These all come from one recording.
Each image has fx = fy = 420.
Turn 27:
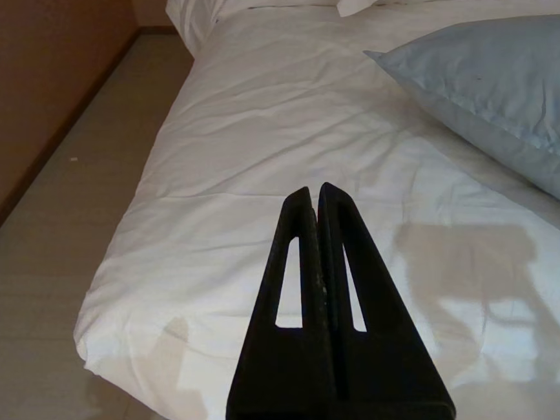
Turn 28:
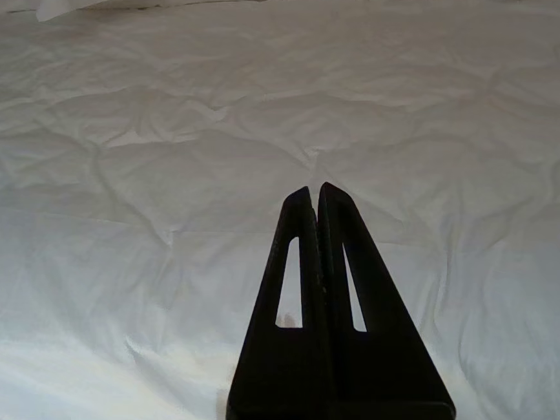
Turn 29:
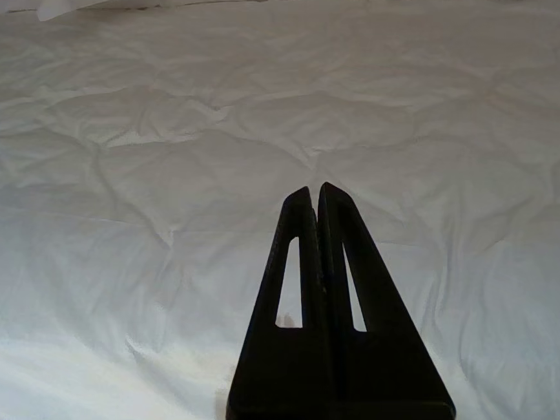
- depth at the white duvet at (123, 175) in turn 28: 552 mm
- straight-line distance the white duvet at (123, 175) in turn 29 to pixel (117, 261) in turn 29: 149 mm
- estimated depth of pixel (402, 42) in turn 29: 880 mm
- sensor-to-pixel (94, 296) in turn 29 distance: 422 mm
